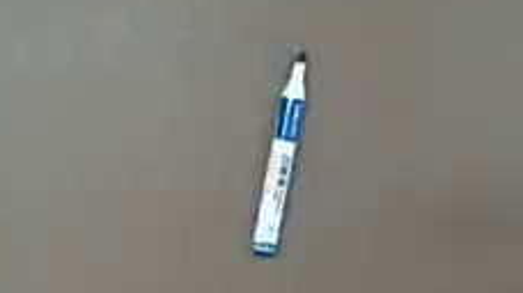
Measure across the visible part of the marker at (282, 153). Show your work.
Actual span: about 13.8 cm
Opposite edges: (262, 257), (303, 53)
Span in pixels = sqrt((303 - 262)^2 + (257 - 53)^2) = 208 px
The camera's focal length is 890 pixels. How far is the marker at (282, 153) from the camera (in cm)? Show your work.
Depth = focal length * actual span / span in pixels = 890 * 13.8 / 208 = 59.0 cm
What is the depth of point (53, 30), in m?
0.587
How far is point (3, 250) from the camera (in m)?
0.615
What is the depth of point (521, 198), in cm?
60.2
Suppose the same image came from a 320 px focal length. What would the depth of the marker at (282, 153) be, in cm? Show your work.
Depth = focal length * actual span / span in pixels = 320 * 13.8 / 208 = 21.2 cm
